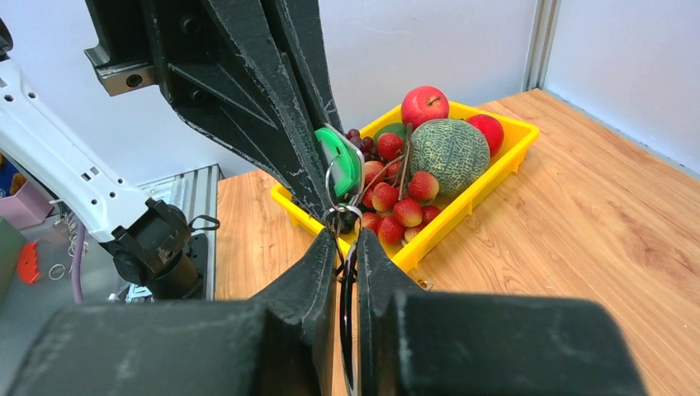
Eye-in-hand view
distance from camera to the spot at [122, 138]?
65.6 cm.
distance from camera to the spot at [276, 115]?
11.6 cm.
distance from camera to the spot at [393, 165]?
50.2 cm.
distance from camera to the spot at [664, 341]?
35.5 cm.
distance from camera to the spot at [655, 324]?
36.8 cm.
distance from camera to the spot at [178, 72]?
12.6 cm.
